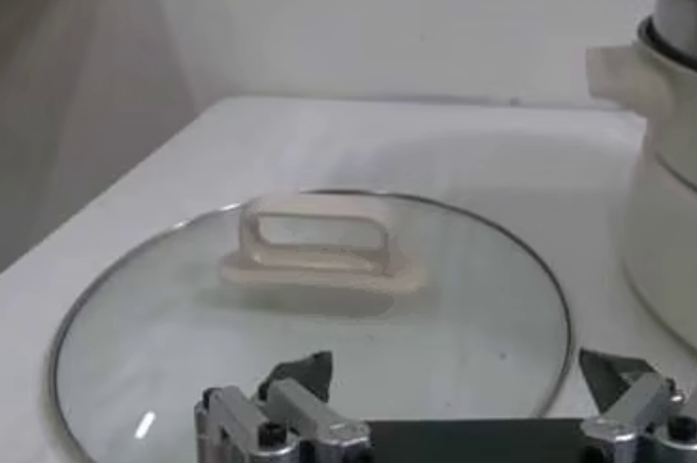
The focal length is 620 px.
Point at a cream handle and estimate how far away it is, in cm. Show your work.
Location: (309, 207)
Edges: (315, 270), (319, 195)
Apparent span = sqrt((319 - 315)**2 + (270 - 195)**2) = 75 px
Physical span ~ 4.3 cm
Depth = focal length * physical span / apparent span = 620 * 4.3 / 75 = 35.5 cm
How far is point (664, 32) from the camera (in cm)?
32.2
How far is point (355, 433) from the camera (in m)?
0.15
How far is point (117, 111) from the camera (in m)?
0.73
